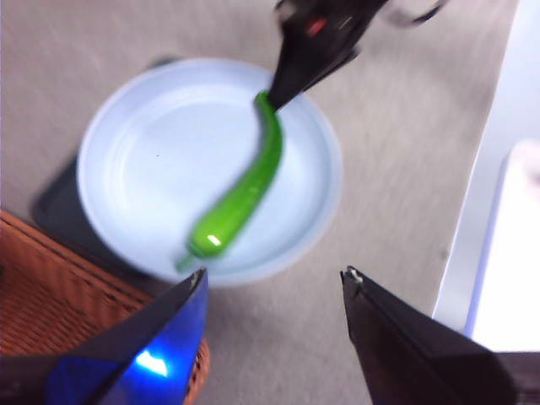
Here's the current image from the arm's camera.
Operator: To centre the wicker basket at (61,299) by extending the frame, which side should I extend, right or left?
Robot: Left.
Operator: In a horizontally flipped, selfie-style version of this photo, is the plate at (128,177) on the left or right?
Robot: Right.
